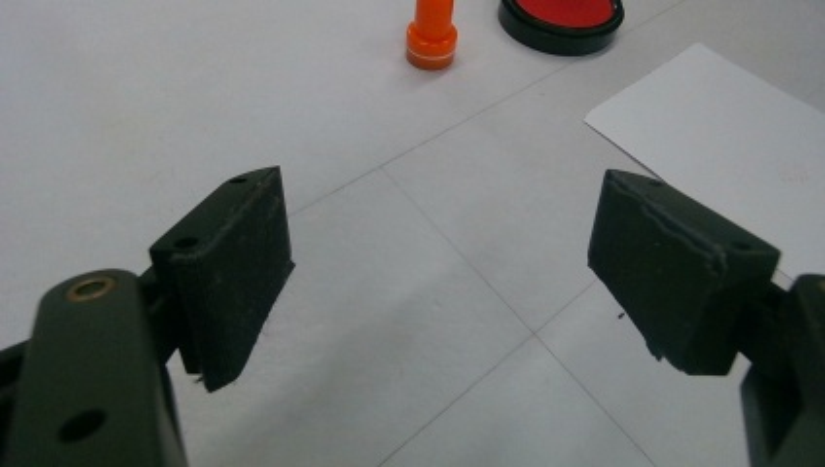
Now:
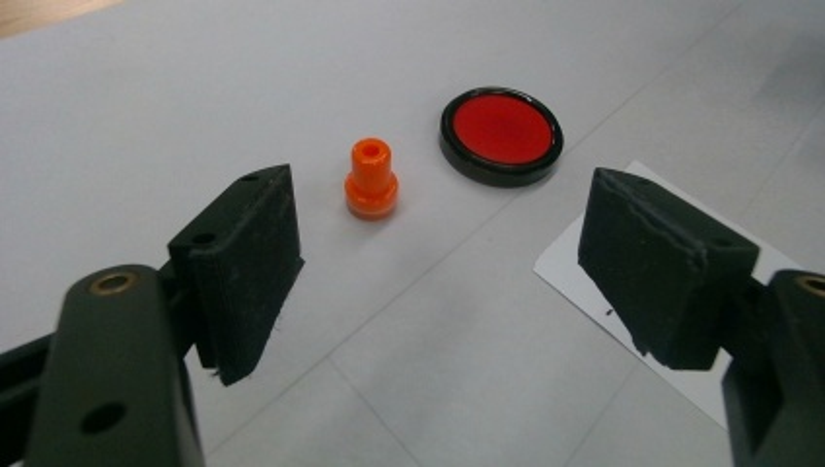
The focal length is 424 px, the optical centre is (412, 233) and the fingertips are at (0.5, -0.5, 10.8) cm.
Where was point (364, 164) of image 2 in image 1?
[428, 1]
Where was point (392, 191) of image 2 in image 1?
[451, 40]
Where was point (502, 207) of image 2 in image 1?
[557, 70]
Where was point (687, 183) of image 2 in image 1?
[753, 66]
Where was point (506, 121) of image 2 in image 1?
out of view
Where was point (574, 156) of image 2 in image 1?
[634, 36]
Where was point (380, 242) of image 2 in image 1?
[436, 87]
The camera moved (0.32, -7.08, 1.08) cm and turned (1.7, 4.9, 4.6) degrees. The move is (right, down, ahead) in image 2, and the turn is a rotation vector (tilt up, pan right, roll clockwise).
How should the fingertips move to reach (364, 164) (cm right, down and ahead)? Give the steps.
Match in image 1: (428, 1)
Lens distortion: small
Without the rotation = (428, 1) rotated by (-1.7, -4.9, -4.6) degrees = (374, 17)
Shift in y = 17 - 164 = -147 px
Pixels from centre = 17 - 233 = -216 px
Depth = (focal length * move down - pixels from centre * move ahead) / shift = (424 * (-7.08) - (-216) * 1.08) / (-147) = (-3001.92 - (-233.28)) / (-147) = -2768.64 / (-147) = 18.8 cm
Right of the camera = (x - centre x) * depth / focal length = (364 - 412) * 18.8 / 424 = -2.1 cm
Down from the camera = (y - centre y) * depth / focal length = (164 - 233) * 18.8 / 424 = -3.1 cm
From the fingertips = (right, down, depth) - fingertips = (-2.1, -3.1, 18.8) - (0.5, -0.5, 10.8) = (-2.6, -2.6, 8.0) cm
Between the fingers? no
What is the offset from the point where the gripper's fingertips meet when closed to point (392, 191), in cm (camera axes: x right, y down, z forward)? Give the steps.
Match in image 1: (451, 40)
Lens distortion: small
Without the rotation = (451, 40) rotated by (-1.7, -4.9, -4.6) degrees = (400, 54)
Shift in y = 54 - 191 = -137 px
Pixels from centre = 54 - 233 = -179 px
Depth = (focal length * move down - pixels from centre * move ahead) / shift = (424 * (-7.08) - (-179) * 1.08) / (-137) = (-3001.92 - (-193.32)) / (-137) = -2808.6 / (-137) = 20.5 cm
Right of the camera = (x - centre x) * depth / focal length = (392 - 412) * 20.5 / 424 = -1.0 cm
Down from the camera = (y - centre y) * depth / focal length = (191 - 233) * 20.5 / 424 = -2.0 cm
From the fingertips = (right, down, depth) - fingertips = (-1.0, -2.0, 20.5) - (0.5, -0.5, 10.8) = (-1.5, -1.5, 9.7) cm
Between the fingers? no
